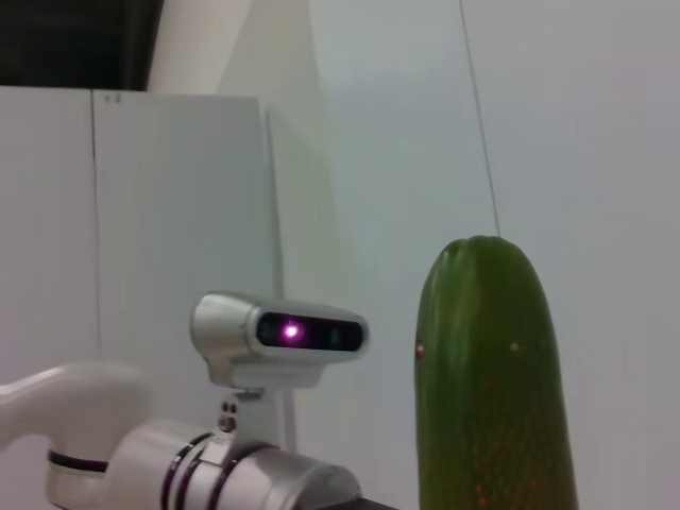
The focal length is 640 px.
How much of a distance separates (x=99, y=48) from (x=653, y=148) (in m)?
3.082

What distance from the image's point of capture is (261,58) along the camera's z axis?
1.286 metres

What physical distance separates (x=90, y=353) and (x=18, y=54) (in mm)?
2352

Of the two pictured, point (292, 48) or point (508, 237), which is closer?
point (508, 237)

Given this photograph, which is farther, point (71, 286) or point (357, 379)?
point (71, 286)

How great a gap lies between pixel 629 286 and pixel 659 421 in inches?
3.75

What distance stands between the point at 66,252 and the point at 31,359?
0.664 feet

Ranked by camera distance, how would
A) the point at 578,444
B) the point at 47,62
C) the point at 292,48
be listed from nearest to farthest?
the point at 578,444 < the point at 292,48 < the point at 47,62

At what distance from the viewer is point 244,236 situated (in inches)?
51.51

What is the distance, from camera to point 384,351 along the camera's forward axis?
0.846 m

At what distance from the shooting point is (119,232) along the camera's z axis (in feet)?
4.086

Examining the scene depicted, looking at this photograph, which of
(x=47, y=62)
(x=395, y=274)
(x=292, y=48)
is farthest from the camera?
(x=47, y=62)

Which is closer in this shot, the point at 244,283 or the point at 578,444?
the point at 578,444

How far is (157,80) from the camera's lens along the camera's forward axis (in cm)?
258.2

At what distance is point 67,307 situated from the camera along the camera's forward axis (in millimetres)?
1188

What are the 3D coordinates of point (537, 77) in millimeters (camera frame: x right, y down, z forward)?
(159, -151, 544)

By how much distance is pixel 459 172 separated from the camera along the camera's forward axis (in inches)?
26.13

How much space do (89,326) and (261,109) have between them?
54.6 cm

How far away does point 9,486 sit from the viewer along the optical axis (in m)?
1.090

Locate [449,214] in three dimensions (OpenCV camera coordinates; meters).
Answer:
(0.110, -0.046, 0.686)

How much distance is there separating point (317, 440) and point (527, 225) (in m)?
0.664

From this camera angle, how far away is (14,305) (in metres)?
1.162

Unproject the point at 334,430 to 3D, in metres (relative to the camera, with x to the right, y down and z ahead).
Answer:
(-0.021, 0.276, 1.023)
